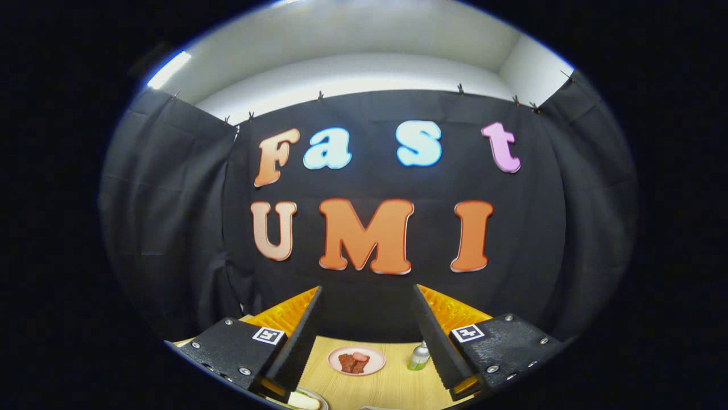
In terms of distance to the camera, between the surface at (x=293, y=264) and the surface at (x=449, y=217) the larger belongs to the surface at (x=293, y=264).
The surface at (x=348, y=308) and the surface at (x=248, y=205) differ in depth, and the closer of them is the surface at (x=348, y=308).
The picture puts the surface at (x=445, y=175) at a depth of 668mm.
With the surface at (x=493, y=257) set to zero depth, the surface at (x=429, y=111) sits at 176mm.
